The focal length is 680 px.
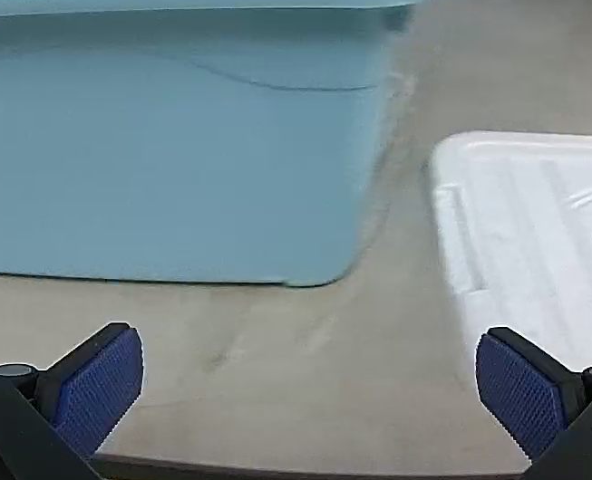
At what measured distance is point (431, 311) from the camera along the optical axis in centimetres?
34.2

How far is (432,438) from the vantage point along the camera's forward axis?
28.3cm

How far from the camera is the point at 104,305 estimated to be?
1.122 feet

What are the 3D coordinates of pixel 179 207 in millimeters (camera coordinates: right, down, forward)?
(-54, -15, 315)

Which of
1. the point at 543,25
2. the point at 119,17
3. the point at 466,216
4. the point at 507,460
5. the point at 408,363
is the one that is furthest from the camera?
the point at 543,25

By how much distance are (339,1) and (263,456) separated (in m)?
0.184

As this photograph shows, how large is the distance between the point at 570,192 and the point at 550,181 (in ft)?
0.051

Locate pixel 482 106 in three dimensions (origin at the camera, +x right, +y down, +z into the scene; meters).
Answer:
(0.147, -0.104, 0.515)

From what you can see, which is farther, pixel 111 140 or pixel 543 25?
pixel 543 25

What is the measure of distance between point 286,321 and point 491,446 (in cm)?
11.8

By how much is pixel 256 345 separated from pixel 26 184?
5.26 inches

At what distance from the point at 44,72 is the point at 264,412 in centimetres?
17.3

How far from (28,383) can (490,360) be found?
0.090 meters

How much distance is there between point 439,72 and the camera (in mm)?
563

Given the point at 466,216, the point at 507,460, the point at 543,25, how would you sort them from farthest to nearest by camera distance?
the point at 543,25, the point at 466,216, the point at 507,460

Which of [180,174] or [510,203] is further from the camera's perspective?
[510,203]

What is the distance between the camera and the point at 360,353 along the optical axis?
32.1 cm

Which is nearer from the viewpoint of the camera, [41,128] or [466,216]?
[41,128]

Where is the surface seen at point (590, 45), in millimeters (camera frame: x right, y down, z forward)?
(298, -192, 622)

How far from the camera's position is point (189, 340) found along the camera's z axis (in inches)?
12.83

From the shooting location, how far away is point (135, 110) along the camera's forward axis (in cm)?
27.7

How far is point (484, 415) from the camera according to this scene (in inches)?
11.46

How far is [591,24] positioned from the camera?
67.5 cm
